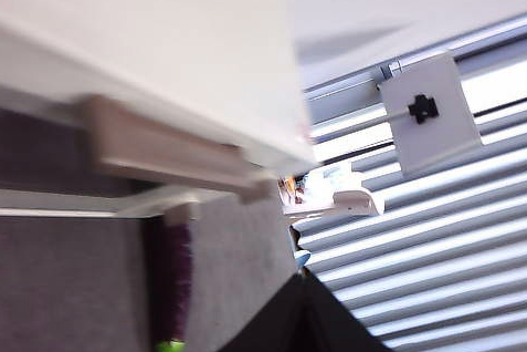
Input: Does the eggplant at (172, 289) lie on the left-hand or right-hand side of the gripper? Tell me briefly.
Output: The eggplant at (172, 289) is positioned to the gripper's left.
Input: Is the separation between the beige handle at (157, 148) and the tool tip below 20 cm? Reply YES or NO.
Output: YES
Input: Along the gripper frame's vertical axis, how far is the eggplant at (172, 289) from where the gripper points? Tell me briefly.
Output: The gripper should go 18.7 cm down.
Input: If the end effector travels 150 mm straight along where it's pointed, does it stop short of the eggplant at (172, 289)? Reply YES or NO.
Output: YES
